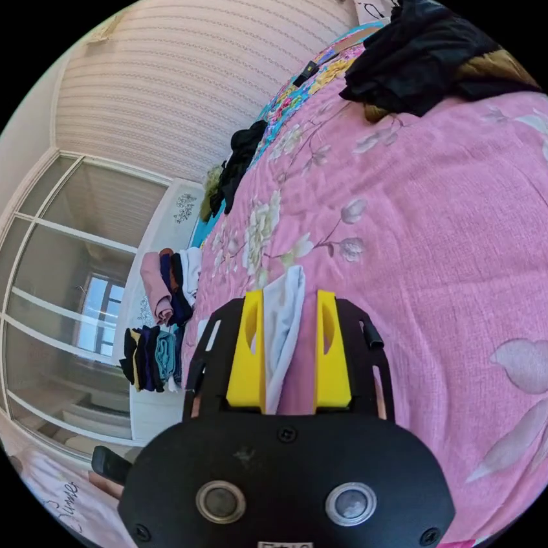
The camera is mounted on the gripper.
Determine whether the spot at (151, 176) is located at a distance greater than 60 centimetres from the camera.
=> yes
